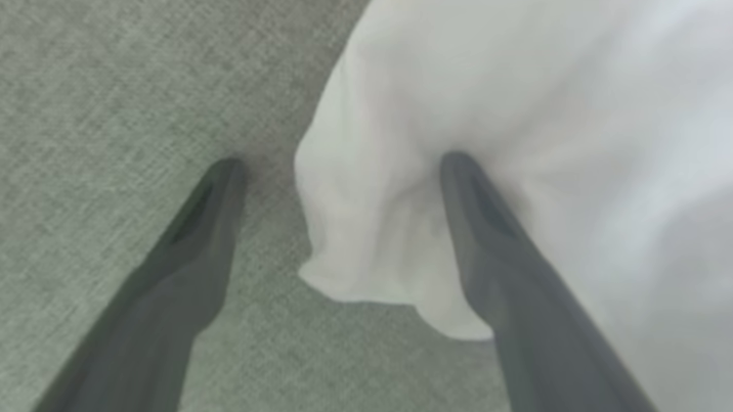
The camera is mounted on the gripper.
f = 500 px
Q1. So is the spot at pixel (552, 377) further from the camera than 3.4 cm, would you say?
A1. yep

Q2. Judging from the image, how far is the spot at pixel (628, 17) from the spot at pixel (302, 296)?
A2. approx 8.1 cm

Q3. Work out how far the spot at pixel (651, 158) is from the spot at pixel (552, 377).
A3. About 4.9 cm, straight-line.

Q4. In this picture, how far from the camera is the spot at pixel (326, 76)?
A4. Looks like 8.5 cm.

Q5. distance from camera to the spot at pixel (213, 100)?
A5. That's 8.9 cm.

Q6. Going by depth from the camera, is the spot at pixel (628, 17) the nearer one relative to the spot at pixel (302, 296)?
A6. yep

